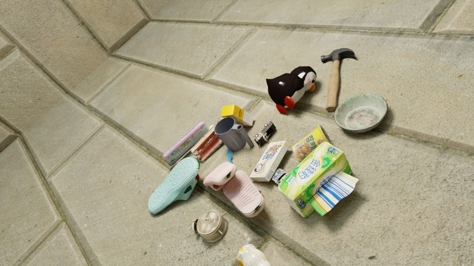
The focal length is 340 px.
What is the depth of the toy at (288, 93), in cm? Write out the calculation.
Edges: (268, 93), (316, 74)
Physical span ≈ 18.8 cm
Apparent span = √((316 − 268)² + (93 − 74)²) = 52 px
Distance from the camera = focal length × physical span ÷ apparent span = 340 × 18.8 ÷ 52 = 122.9 cm
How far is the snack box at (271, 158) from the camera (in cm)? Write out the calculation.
Edges: (283, 140), (258, 181)
Physical span ≈ 15.6 cm
Apparent span = √((283 − 258)² + (181 − 140)²) = 48 px
Distance from the camera = focal length × physical span ÷ apparent span = 340 × 15.6 ÷ 48 = 110.5 cm
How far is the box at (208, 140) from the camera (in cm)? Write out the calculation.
Edges: (216, 124), (190, 150)
Physical span ≈ 14.1 cm
Apparent span = √((216 − 190)² + (150 − 124)²) = 37 px
Distance from the camera = focal length × physical span ÷ apparent span = 340 × 14.1 ÷ 37 = 129.6 cm
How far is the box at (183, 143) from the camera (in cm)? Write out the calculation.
Edges: (166, 161), (206, 125)
Physical span ≈ 22.0 cm
Apparent span = √((206 − 166)² + (161 − 125)²) = 54 px
Distance from the camera = focal length × physical span ÷ apparent span = 340 × 22.0 ÷ 54 = 138.5 cm
